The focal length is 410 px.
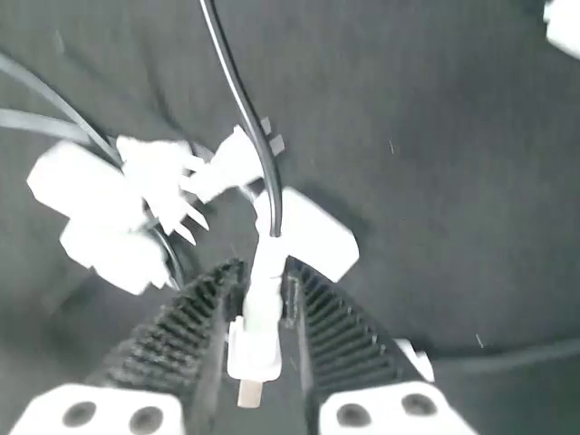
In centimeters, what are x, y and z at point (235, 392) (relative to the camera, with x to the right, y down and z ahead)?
(-3.3, 11.9, 27.2)

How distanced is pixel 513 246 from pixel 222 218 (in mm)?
161

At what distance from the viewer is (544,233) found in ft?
0.727

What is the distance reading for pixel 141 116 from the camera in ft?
0.737

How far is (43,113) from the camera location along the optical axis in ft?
0.754

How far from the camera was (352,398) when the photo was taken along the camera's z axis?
0.076 m

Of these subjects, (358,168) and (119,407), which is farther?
(358,168)

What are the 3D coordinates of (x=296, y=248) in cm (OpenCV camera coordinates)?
(0.6, 1.9, 21.6)

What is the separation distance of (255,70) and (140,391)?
0.171m

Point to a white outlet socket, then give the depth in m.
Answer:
(317, 234), 0.212 m

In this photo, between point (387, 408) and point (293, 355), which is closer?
point (387, 408)

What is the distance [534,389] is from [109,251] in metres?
0.264

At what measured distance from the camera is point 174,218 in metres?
0.234

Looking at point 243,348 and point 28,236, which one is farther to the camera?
point 28,236

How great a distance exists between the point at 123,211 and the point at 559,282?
9.60 inches

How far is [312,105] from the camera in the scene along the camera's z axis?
0.214m

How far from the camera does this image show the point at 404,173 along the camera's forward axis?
0.219 metres

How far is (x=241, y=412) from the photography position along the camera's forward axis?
10.89 inches

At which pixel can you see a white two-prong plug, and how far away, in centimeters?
[256,327], 12.4 centimeters
